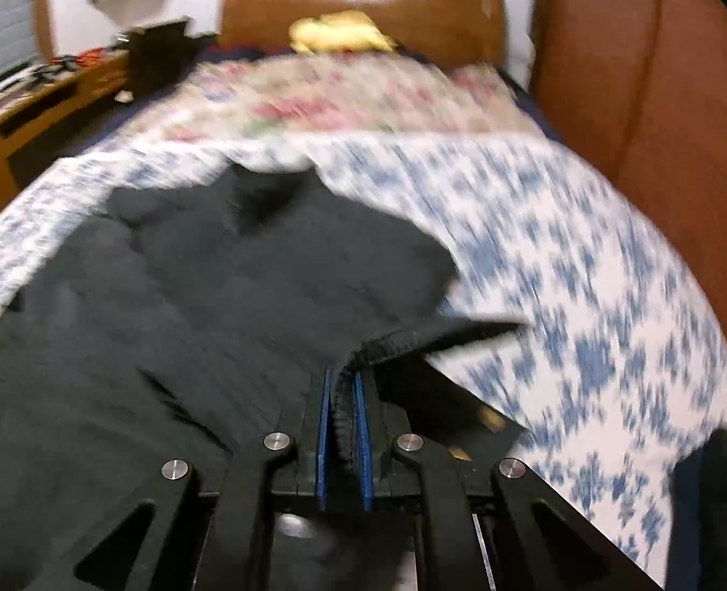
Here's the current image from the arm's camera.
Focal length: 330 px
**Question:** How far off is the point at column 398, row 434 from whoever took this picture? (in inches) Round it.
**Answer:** The depth is 3 in.

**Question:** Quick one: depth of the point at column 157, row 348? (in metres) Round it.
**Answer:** Maybe 0.21 m.

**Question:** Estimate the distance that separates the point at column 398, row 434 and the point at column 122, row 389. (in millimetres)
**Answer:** 225 mm or so.

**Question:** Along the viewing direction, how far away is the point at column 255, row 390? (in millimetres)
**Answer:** Close to 188 mm.

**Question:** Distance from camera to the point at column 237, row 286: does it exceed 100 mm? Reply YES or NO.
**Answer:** YES

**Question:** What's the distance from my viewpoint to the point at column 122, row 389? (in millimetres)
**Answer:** That's 195 mm.

